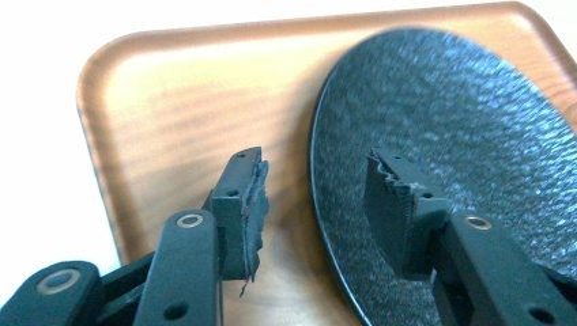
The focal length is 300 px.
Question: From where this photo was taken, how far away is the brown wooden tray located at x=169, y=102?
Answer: 14.0 cm

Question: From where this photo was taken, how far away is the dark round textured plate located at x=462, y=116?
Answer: 19.5 cm

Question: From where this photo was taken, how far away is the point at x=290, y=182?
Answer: 14.8 cm

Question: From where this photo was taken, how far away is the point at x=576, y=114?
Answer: 25.9 cm

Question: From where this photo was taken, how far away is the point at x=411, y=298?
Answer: 13.0 cm

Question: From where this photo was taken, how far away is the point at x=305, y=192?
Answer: 14.8 cm

